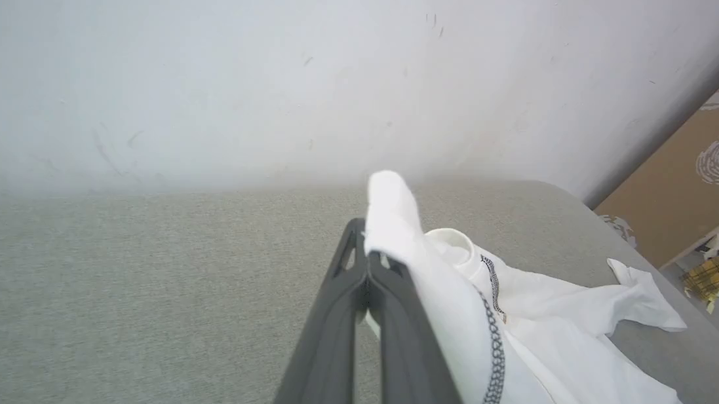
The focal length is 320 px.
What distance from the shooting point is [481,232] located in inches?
17.21

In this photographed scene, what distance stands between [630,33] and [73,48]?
0.81 meters

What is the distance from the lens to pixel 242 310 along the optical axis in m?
0.27

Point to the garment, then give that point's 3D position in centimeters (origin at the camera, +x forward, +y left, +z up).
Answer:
[550, 346], at (30.2, -18.2, -13.8)

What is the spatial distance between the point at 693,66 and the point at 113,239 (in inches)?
42.14

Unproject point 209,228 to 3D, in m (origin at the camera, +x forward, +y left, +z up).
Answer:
(0.320, 0.145, -0.026)

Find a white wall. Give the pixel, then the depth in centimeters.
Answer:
(288, 51), 38.7 centimeters

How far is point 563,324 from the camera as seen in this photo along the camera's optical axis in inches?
12.69

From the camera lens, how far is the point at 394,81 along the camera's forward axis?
460 millimetres

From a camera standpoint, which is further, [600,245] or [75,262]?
[600,245]

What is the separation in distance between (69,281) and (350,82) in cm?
36.1

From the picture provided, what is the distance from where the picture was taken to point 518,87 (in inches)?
20.91

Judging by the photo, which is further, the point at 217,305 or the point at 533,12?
the point at 533,12

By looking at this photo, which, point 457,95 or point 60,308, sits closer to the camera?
point 60,308

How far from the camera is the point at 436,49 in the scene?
43.8 cm

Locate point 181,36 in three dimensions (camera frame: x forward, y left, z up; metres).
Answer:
(0.345, 0.195, 0.180)

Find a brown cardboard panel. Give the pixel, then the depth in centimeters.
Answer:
(714, 182), 66.9 centimeters

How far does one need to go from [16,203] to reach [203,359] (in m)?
0.23

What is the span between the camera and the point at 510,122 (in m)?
0.60

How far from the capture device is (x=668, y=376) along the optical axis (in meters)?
0.35
